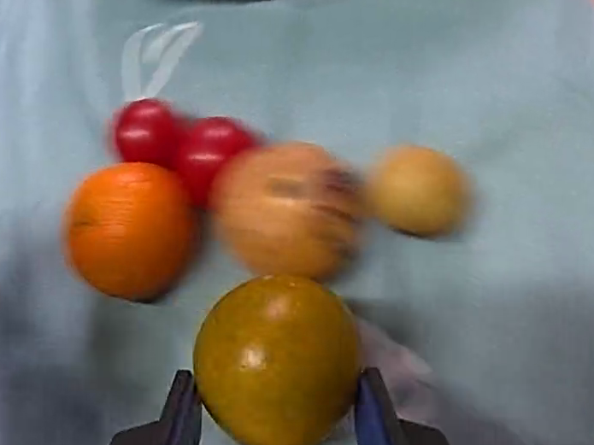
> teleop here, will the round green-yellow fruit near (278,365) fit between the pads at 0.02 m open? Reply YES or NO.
NO
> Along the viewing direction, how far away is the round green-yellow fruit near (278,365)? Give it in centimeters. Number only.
10.5
